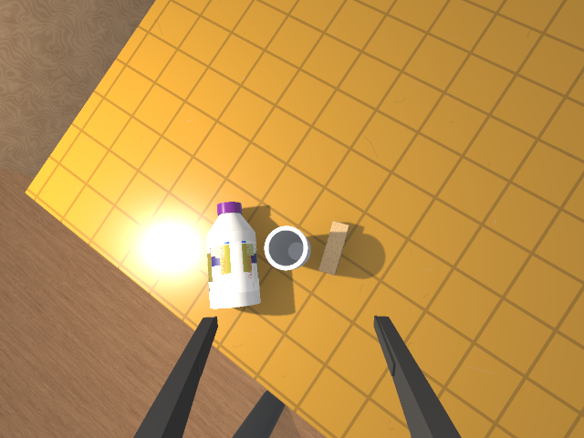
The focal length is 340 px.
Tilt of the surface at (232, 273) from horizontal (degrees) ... 17
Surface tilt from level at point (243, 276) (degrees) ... 41
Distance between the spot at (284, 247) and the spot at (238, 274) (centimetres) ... 6.7
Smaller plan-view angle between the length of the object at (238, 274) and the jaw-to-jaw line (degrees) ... 85
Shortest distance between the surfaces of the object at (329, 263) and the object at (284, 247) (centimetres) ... 1.5
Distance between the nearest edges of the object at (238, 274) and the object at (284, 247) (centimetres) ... 2.4
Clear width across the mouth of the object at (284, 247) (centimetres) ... 3.7
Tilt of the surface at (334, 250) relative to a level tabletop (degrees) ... 0
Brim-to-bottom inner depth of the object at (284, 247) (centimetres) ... 7.1
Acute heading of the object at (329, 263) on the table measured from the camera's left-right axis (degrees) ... 72
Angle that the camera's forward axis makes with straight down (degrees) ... 13
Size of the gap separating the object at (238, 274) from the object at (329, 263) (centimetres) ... 7.2
